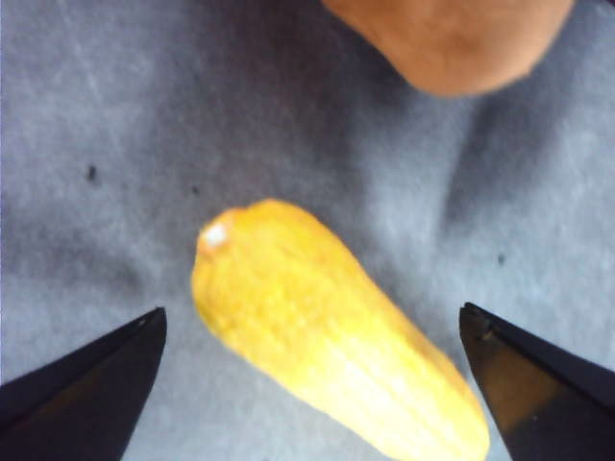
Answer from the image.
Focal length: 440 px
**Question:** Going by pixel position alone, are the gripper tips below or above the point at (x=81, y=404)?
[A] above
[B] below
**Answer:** A

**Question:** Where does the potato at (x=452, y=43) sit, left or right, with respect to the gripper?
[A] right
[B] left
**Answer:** A

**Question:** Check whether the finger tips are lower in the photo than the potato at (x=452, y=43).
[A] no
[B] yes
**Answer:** B

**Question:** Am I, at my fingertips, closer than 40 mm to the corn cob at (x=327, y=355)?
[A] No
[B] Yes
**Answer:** B

